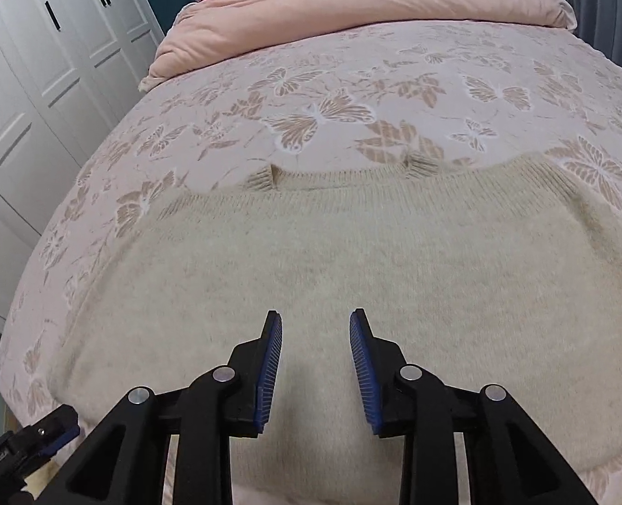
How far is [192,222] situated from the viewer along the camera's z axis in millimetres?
276

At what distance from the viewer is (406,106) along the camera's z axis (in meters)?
0.33

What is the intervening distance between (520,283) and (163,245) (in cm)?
31.7

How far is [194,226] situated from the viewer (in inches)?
10.70

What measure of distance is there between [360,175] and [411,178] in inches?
2.00

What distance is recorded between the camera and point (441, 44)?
47.6cm

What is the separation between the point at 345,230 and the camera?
9.04 inches

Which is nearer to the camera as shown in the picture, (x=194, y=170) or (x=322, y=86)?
(x=194, y=170)

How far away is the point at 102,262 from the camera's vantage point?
303 mm

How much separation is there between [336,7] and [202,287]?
2.788ft

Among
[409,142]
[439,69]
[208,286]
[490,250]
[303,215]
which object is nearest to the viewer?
[490,250]

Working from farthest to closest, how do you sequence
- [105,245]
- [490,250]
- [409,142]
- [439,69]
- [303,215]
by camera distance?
[439,69], [105,245], [409,142], [303,215], [490,250]

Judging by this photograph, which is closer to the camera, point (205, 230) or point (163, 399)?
point (163, 399)

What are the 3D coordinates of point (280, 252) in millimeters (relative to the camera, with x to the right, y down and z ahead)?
(-25, 0, 233)

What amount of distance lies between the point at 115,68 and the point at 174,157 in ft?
4.84

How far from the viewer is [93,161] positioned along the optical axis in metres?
0.54

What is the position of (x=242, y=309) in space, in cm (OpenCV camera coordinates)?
(-4.9, 4.1, 20.1)

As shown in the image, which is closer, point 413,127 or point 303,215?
point 303,215

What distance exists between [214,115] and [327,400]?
492 millimetres

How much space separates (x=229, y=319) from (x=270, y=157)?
0.700 ft

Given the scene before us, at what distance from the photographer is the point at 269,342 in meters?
0.10

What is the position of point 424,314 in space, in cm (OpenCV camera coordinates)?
(7.6, 4.2, 17.9)

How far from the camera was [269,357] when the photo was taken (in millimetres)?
92
